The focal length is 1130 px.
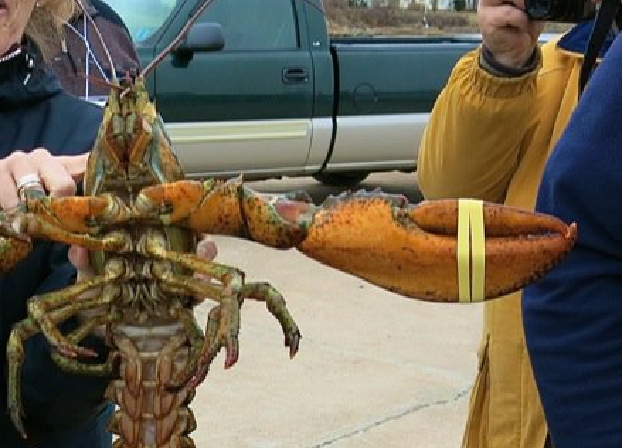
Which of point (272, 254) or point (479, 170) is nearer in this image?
point (479, 170)

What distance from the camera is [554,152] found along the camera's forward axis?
1.97 metres

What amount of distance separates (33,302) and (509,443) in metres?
1.14

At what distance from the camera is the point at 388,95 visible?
1012 cm

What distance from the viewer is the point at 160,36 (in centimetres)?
836

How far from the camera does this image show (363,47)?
33.0ft

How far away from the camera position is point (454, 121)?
250cm

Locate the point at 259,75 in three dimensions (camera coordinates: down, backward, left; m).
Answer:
(-1.21, -9.18, 0.42)

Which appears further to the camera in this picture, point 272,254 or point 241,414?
point 272,254

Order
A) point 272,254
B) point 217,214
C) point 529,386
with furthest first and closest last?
1. point 272,254
2. point 529,386
3. point 217,214

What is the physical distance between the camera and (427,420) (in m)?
5.51

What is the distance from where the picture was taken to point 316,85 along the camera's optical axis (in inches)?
375

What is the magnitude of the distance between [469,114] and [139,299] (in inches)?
36.0

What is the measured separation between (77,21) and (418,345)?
368cm

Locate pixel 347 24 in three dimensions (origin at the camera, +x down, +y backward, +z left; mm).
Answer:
(-3040, -17139, -562)

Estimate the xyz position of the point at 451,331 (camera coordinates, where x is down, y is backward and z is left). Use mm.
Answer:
(672, -7168, -882)

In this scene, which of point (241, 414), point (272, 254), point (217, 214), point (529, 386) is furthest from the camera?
point (272, 254)

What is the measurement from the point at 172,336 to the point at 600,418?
740mm

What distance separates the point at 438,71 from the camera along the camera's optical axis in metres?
10.6

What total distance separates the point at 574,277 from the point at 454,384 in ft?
13.8

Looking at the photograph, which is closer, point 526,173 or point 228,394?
point 526,173

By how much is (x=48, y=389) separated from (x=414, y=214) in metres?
0.75

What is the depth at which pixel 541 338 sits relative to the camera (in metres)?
2.00
